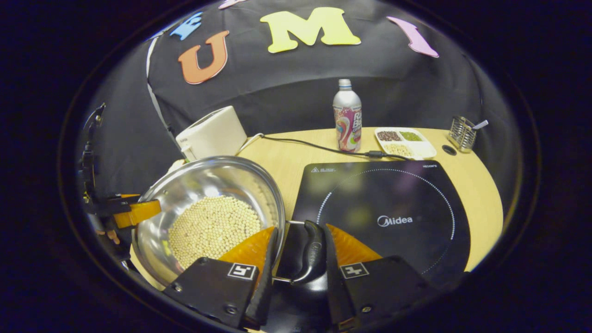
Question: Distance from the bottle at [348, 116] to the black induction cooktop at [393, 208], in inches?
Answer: About 8.9 in apart.

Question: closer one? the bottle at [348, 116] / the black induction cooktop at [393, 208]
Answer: The black induction cooktop, by the look of it.

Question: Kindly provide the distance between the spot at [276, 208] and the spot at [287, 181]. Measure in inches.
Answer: Approximately 6.6 in.

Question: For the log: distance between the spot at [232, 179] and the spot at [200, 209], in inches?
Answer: 3.8 in or so.

